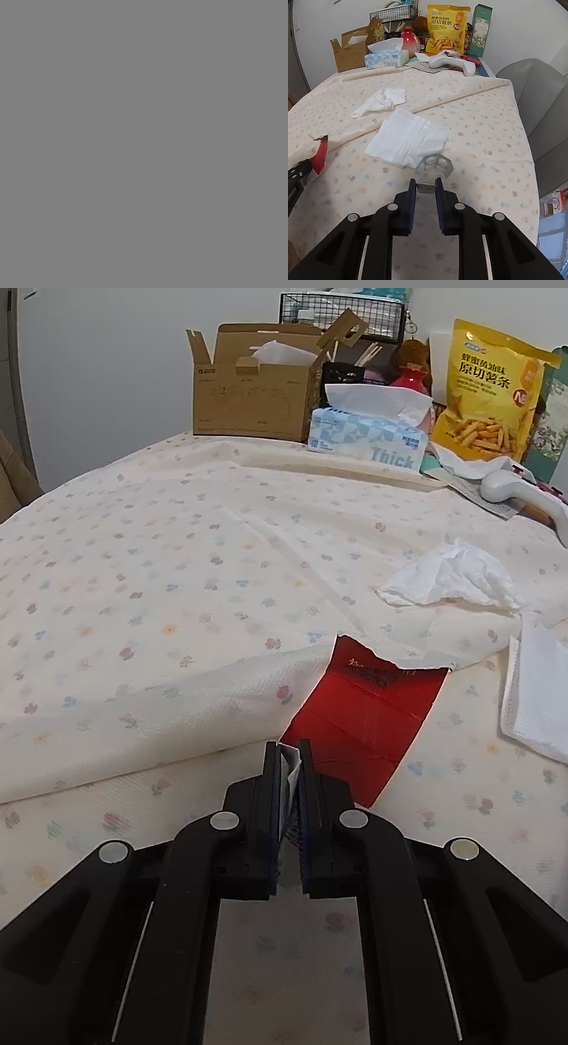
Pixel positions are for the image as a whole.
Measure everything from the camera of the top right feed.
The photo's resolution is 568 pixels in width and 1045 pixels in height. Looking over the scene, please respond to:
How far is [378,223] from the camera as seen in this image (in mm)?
58

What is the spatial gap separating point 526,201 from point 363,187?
0.741 feet

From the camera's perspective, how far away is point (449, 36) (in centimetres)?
48.1

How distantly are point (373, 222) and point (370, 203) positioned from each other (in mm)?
89

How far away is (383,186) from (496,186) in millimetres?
147

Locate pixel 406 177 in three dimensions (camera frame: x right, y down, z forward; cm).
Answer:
(-2.7, 4.7, 15.7)

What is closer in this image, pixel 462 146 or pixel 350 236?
pixel 350 236

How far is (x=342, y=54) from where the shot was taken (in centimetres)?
37.1

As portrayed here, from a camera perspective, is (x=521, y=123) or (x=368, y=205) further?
(x=521, y=123)

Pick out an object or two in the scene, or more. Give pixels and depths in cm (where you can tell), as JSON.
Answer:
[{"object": "white face mask", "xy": [409, 142], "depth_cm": 18.3}, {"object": "crumpled white tissue", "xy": [381, 101], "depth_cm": 22.4}, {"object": "green carton", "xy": [481, 30]}, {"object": "red vase", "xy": [410, 42], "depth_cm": 43.0}, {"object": "grey chair", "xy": [554, 120]}, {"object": "clear pill blister pack", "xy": [435, 165]}]

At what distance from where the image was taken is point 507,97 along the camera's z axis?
0.317 m

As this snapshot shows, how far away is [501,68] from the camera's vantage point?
698 mm

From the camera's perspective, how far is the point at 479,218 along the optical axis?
6.2cm

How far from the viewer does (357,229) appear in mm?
52

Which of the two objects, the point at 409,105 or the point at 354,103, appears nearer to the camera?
the point at 409,105

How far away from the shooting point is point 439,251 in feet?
0.333

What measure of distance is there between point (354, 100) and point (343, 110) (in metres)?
0.039

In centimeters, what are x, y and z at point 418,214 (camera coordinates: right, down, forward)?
(-1.0, 8.1, 12.9)
